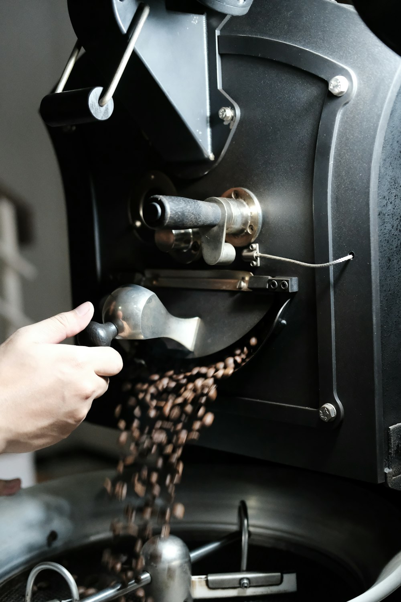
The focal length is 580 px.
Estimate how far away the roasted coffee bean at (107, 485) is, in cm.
112.0
